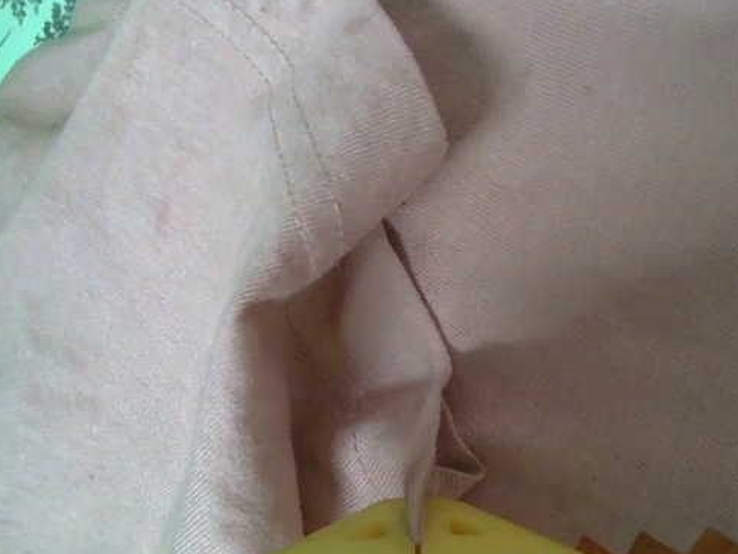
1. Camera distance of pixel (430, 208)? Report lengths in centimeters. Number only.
11.0
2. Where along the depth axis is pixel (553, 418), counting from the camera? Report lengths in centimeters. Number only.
9.7
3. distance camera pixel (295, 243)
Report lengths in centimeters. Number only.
9.7
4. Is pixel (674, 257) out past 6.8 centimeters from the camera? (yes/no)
Yes
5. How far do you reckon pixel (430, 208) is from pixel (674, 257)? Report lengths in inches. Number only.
1.7
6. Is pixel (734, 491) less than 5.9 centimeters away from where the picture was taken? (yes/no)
No
